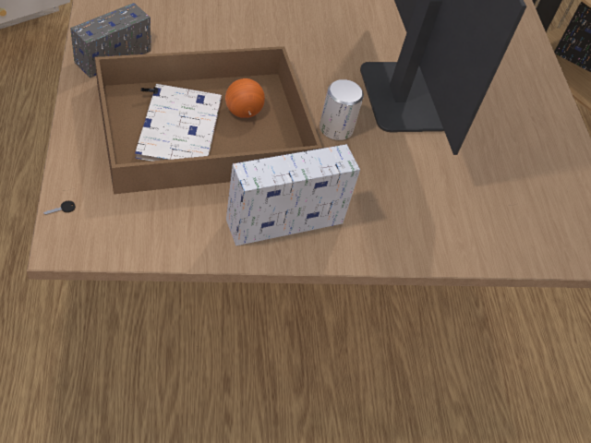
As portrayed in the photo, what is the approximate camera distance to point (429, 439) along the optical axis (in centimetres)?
202.4

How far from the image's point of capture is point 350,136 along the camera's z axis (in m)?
1.57

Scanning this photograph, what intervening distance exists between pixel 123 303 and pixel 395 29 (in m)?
1.07

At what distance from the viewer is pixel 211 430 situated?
1951 mm

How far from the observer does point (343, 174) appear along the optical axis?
51.39 inches

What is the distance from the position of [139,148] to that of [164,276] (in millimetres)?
285

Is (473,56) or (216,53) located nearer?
(473,56)

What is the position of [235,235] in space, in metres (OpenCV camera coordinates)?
(-0.108, 0.026, 1.351)

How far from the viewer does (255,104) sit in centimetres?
151.6

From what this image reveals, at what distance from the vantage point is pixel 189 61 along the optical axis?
1.57m

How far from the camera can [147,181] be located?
139.3 cm

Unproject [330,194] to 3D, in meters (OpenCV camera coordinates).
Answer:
(0.062, -0.049, 1.339)

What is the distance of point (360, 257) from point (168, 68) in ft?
1.90

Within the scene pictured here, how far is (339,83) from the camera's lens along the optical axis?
151.3cm

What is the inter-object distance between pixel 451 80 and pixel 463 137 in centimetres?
11.9

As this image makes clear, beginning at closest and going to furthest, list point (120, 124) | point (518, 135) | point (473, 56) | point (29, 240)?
point (473, 56) → point (120, 124) → point (518, 135) → point (29, 240)

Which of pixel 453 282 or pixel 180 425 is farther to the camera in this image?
pixel 180 425
